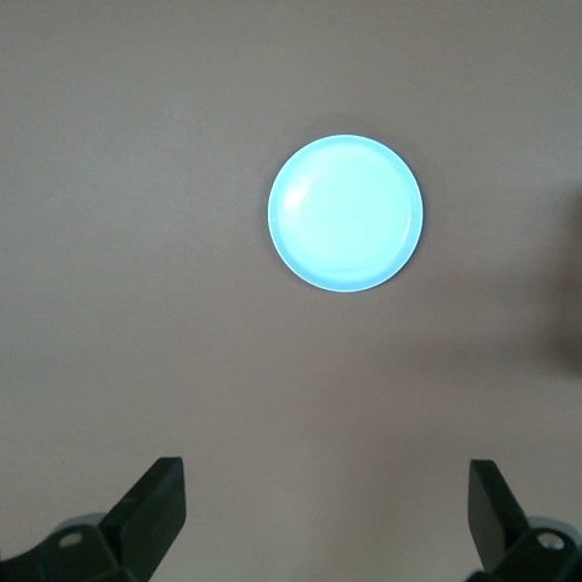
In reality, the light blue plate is 19 cm wide.
